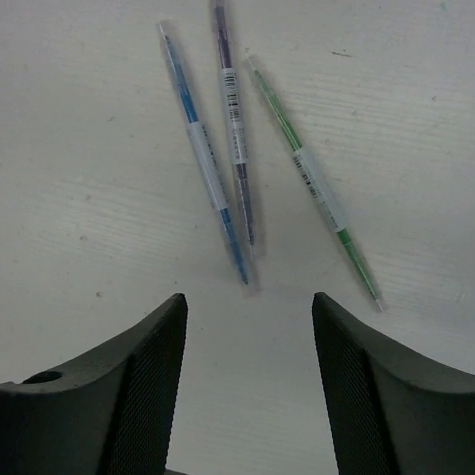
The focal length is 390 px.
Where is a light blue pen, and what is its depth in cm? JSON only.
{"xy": [198, 135], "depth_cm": 20.7}
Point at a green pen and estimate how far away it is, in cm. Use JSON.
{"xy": [322, 194], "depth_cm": 20.8}
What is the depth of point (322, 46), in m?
0.20
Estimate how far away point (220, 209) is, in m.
0.21
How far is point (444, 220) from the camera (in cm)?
20.9
